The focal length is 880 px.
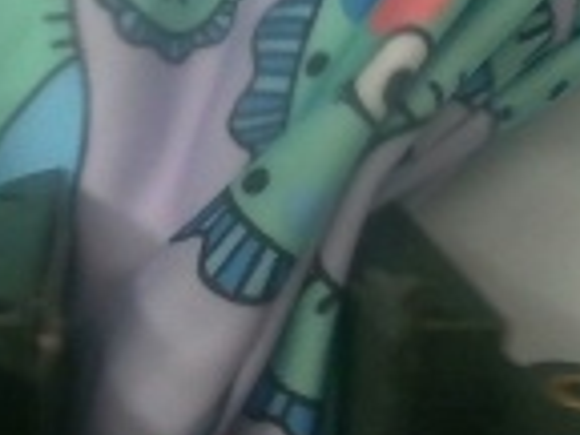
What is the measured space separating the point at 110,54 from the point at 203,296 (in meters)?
0.027

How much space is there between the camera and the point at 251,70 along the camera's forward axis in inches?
3.45

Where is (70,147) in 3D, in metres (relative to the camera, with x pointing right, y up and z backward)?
(-0.022, 0.007, -0.086)

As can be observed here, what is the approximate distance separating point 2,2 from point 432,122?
4.6cm

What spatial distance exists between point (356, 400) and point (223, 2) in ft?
0.134

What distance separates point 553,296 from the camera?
0.372 ft

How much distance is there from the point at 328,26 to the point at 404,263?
0.076 ft

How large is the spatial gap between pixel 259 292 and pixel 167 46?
0.090 ft

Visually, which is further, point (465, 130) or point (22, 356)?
point (465, 130)

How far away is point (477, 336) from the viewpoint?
0.244 ft

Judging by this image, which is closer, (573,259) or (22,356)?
(22,356)

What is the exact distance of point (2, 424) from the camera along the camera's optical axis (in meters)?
0.069

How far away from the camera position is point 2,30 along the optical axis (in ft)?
0.288

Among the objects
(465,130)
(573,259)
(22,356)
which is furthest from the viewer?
(573,259)

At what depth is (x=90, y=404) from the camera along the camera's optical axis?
77mm

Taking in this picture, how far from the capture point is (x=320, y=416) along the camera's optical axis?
8.4 cm

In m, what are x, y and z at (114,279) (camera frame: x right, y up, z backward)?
(-0.017, -0.006, -0.084)

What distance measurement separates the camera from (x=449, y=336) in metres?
0.074

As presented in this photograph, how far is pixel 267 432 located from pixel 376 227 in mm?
22

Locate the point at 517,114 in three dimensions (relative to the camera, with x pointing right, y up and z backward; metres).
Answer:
(0.023, 0.011, -0.098)

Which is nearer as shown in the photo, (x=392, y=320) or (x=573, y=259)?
(x=392, y=320)

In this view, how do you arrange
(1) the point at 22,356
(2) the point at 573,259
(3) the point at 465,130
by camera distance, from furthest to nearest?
(2) the point at 573,259, (3) the point at 465,130, (1) the point at 22,356

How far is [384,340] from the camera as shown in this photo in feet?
0.250
